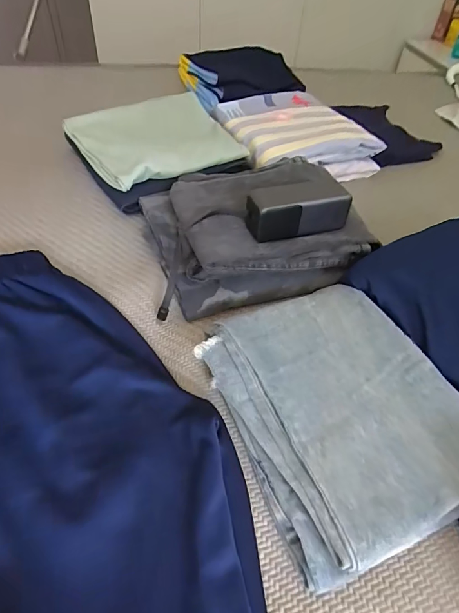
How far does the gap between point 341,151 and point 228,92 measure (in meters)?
0.313

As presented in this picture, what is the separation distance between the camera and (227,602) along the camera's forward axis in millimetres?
296

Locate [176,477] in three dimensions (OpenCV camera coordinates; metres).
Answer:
(-0.046, 0.149, 0.348)

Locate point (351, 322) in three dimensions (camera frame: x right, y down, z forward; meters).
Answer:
(0.137, 0.018, 0.453)

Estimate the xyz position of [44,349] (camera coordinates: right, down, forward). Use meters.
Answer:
(-0.196, 0.046, 0.425)

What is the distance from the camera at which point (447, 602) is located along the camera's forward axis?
0.321m

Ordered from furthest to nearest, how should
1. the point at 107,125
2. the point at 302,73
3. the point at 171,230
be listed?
the point at 302,73, the point at 107,125, the point at 171,230

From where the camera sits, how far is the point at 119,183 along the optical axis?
0.618 meters

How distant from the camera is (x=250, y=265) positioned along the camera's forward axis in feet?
1.647

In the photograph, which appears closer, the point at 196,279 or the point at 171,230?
the point at 196,279

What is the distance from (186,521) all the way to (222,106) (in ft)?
2.664

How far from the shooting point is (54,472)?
36.7 cm

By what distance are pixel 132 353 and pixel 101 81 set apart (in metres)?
0.938

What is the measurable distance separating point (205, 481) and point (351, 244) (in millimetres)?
351

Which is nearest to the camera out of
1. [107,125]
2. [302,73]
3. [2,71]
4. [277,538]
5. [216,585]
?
[216,585]

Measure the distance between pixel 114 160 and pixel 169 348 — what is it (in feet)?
1.229

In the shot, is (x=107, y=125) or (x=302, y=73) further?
(x=302, y=73)

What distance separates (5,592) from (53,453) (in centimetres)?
10.7

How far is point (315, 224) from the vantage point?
53.4cm

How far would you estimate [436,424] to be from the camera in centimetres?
37.4

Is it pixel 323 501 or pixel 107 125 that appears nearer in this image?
pixel 323 501

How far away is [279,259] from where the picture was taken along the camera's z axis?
51.8 centimetres

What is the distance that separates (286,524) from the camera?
1.132 feet
